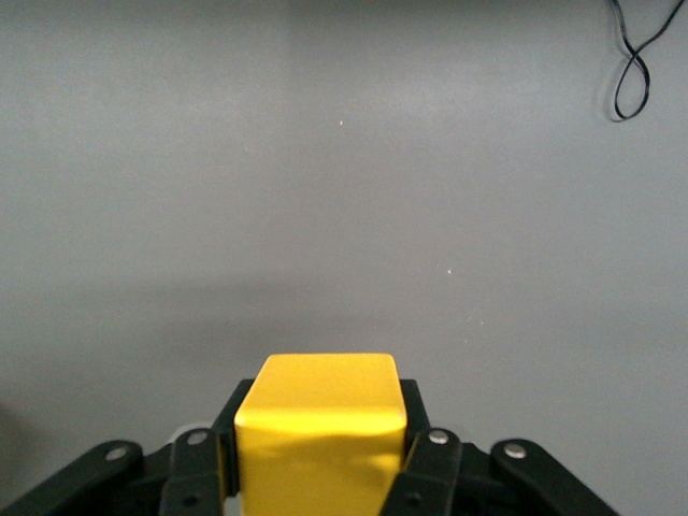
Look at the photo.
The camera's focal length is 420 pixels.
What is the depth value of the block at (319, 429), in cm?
12 centimeters.
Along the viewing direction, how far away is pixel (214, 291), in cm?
56 centimeters.
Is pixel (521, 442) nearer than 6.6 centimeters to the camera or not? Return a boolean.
False
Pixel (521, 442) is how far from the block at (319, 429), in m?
0.05 meters.
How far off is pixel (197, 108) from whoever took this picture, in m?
0.50 meters.
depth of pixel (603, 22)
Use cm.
47 centimeters.
